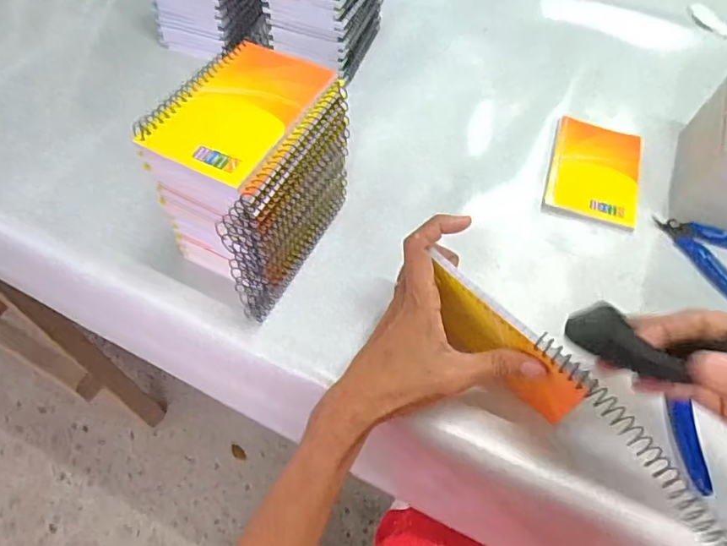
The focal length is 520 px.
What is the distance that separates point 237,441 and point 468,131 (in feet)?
2.73

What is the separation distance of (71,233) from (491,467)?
1.225 feet

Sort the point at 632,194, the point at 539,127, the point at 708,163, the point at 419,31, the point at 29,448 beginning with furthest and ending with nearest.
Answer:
the point at 29,448
the point at 419,31
the point at 539,127
the point at 632,194
the point at 708,163

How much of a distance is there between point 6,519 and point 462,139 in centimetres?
105.5

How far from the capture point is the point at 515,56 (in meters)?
0.61

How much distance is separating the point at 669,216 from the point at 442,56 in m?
0.29

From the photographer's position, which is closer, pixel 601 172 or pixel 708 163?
pixel 708 163

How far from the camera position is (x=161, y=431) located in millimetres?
1058

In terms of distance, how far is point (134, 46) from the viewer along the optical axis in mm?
566

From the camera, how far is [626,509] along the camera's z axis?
13.52 inches

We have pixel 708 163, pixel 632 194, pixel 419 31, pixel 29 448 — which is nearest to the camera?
pixel 708 163

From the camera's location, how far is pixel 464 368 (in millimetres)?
330

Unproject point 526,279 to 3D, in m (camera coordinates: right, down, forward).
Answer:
(0.137, 0.005, 0.450)

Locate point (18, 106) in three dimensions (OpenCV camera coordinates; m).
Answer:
(-0.343, -0.165, 0.487)

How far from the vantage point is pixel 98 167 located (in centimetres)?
45.5

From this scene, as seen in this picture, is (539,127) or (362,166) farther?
(539,127)

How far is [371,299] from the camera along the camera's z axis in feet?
1.36

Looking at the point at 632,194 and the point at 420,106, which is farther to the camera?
the point at 420,106

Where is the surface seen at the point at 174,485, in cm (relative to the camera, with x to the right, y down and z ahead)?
(-38.5, 43.2, 102.2)

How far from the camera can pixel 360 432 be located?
0.32 meters

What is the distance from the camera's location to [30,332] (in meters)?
0.89

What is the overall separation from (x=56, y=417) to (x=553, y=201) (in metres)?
1.06

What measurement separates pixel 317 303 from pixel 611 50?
475mm
